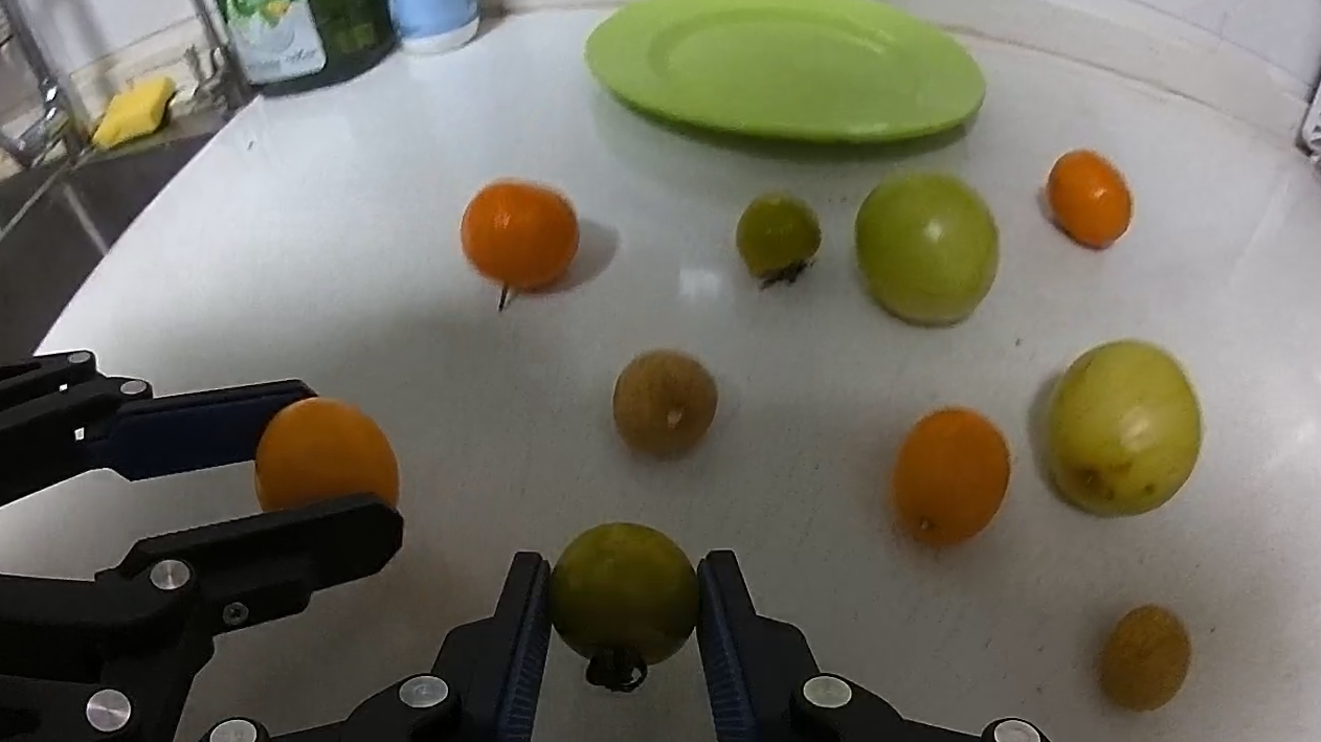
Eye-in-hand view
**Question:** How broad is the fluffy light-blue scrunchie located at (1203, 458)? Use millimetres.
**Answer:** Not in this picture.

**Question:** Locate a small green fruit and estimate the distance from the camera (millimetres).
**Answer:** (625, 593), 109 mm

